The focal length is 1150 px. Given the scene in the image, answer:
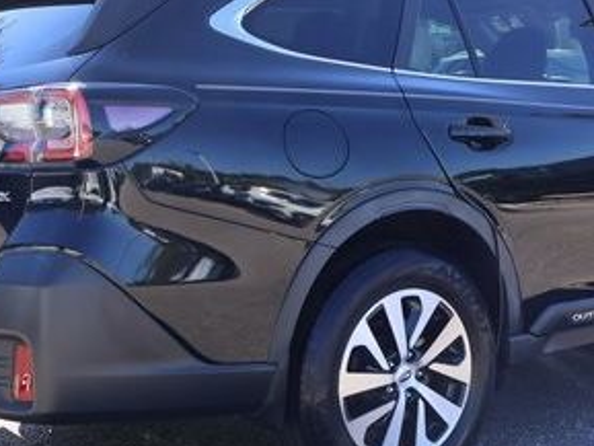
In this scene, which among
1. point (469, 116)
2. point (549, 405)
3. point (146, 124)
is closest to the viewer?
point (146, 124)

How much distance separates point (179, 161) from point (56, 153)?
324mm

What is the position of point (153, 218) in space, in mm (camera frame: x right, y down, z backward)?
(-385, -13, -3154)

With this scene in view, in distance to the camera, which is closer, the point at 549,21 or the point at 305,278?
the point at 305,278

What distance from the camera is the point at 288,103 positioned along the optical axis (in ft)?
11.1

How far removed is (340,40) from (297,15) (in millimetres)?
164

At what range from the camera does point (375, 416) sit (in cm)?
358

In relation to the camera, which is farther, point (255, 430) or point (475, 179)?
point (255, 430)

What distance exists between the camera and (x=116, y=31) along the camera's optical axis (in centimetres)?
328

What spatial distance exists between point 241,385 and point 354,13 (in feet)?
4.08

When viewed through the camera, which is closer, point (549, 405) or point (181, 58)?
point (181, 58)

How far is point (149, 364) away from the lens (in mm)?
3218

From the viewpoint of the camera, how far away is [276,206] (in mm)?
3319

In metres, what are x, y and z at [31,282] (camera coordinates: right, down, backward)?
(-0.69, 0.15, -3.08)

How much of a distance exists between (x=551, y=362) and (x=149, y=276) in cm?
268

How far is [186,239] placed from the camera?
3204 mm

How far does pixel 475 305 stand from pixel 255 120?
996 mm

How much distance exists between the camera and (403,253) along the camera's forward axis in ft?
11.9

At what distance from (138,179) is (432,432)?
1.31 meters

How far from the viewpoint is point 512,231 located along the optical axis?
3810 mm

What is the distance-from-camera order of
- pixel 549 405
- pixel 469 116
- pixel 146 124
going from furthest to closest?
pixel 549 405, pixel 469 116, pixel 146 124

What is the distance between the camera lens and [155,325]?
3200 millimetres

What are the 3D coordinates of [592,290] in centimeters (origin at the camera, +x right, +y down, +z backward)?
(106, 25, -409)
